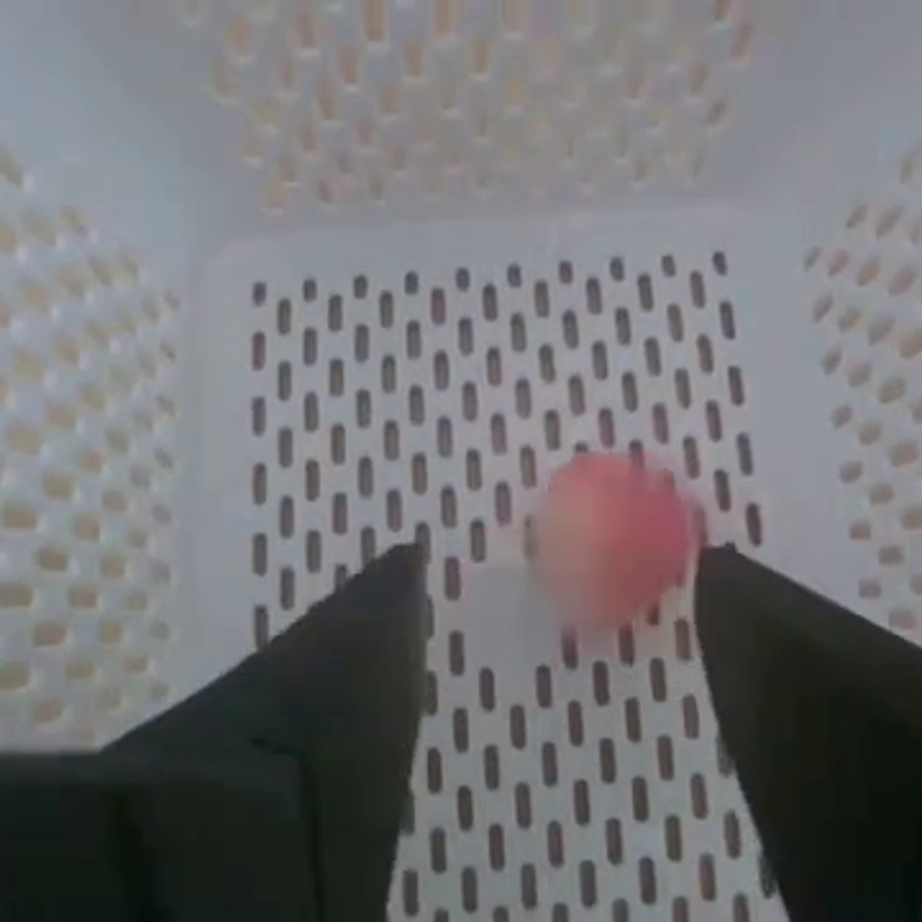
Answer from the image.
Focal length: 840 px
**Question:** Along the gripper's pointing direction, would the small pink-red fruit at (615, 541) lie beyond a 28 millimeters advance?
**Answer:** Yes.

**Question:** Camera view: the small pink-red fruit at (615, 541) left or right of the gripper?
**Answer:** Right, that's it.

